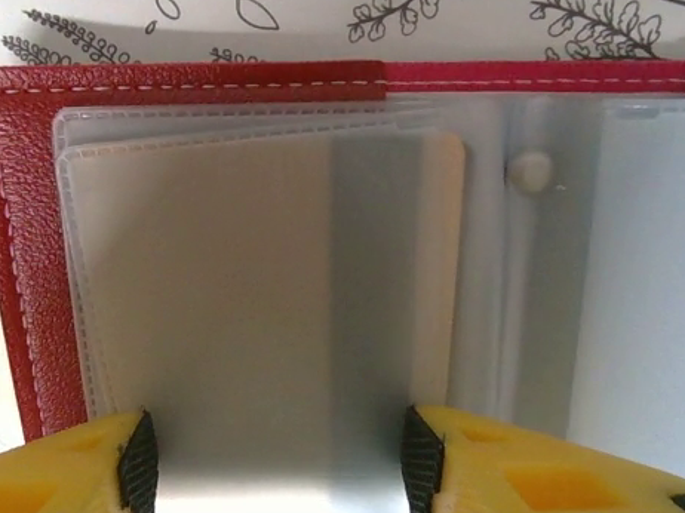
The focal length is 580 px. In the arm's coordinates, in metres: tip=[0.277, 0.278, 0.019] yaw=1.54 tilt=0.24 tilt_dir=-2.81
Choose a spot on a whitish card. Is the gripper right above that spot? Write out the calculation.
Whitish card: at (239, 291)
Spot straight below the gripper: (281, 435)
Gap right in the image ≈ -0.006 m
Gap up in the image ≈ 0.025 m
Image right, in the arm's axes = (cos(yaw), sin(yaw)) = (cos(1.54), sin(1.54)) = (0.031, 1.000)
Image up, in the arm's axes = (-sin(yaw), cos(yaw)) = (-1.000, 0.031)
Move = gap right × image right + gap up × image up = -0.006 × (0.031, 1.000) + 0.025 × (-1.000, 0.031) = (-0.025, -0.005) m
Target = tip + move = (0.277, 0.278) + (-0.025, -0.005) = (0.252, 0.273) m
Distance to move = √((-0.025)² + (-0.005)²) = 0.025 m
Lined up (within 0.02 m)? 0.025 ≥ 0.02, so no
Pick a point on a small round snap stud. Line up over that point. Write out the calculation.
Small round snap stud: at (530, 172)
Spot straight below the gripper: (281, 435)
Gap right in the image ≈ 0.037 m
Gap up in the image ≈ 0.042 m
Image right, in the arm's axes = (cos(yaw), sin(yaw)) = (cos(1.54), sin(1.54)) = (0.031, 1.000)
Image up, in the arm's axes = (-sin(yaw), cos(yaw)) = (-1.000, 0.031)
Move = gap right × image right + gap up × image up = 0.037 × (0.031, 1.000) + 0.042 × (-1.000, 0.031) = (-0.041, 0.038) m
Target = tip + move = (0.277, 0.278) + (-0.041, 0.038) = (0.236, 0.316) m
Distance to move = √((-0.041)² + 0.038²) = 0.056 m
Already lined up (within 0.02 m)? 0.056 ≥ 0.02, so no
